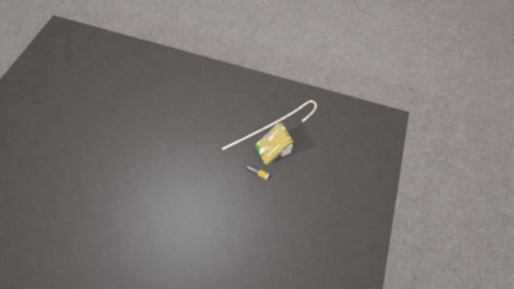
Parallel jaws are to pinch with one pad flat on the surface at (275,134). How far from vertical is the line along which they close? About 51°.
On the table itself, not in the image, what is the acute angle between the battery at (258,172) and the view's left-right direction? About 28°.
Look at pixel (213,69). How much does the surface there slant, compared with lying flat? About 0°.
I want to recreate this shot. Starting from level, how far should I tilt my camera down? About 67°.
